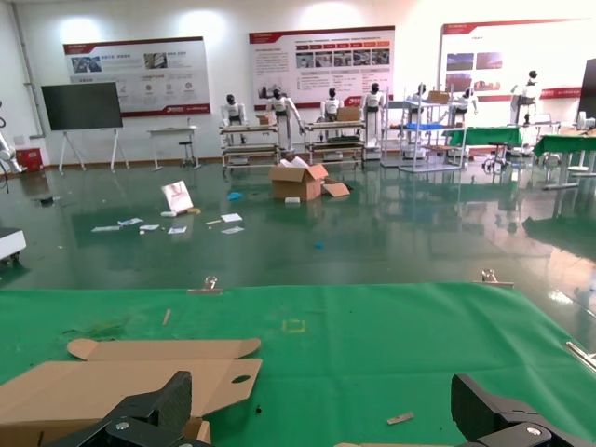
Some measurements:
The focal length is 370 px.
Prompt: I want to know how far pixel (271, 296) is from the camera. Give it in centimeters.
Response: 73.1 cm.

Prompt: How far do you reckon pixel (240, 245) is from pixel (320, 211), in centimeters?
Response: 125.8 cm.

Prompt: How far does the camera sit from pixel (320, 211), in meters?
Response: 4.165 m.

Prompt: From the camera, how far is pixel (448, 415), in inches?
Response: 16.9 in.

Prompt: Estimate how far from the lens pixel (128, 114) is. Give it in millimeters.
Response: 6622 mm.

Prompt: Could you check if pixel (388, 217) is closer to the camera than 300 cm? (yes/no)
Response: No.

